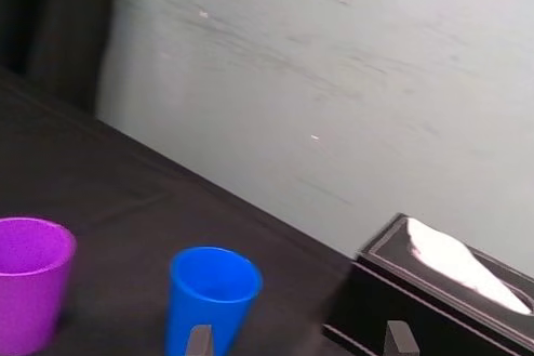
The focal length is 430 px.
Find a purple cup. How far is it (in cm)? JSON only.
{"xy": [14, 281], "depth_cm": 25.2}
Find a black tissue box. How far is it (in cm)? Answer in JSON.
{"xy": [463, 293], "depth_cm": 34.9}
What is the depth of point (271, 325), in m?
0.392
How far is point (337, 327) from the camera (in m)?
0.388
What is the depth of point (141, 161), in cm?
60.6
